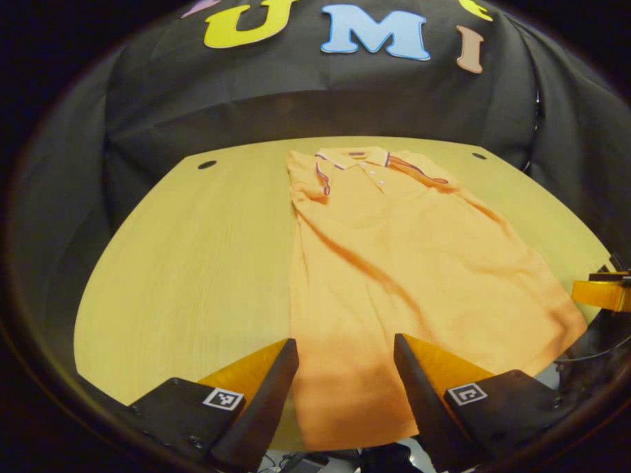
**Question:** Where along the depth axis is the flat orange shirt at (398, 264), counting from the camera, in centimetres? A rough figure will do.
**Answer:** 24 cm.

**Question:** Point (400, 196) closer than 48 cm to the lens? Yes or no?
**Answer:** Yes.

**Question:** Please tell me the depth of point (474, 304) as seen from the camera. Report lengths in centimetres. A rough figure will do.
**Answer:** 18 cm.

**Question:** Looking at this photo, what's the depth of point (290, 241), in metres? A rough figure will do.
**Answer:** 0.29 m.

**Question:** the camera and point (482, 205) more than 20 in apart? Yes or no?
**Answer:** No.

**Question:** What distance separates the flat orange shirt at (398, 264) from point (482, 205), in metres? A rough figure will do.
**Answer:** 0.25 m.

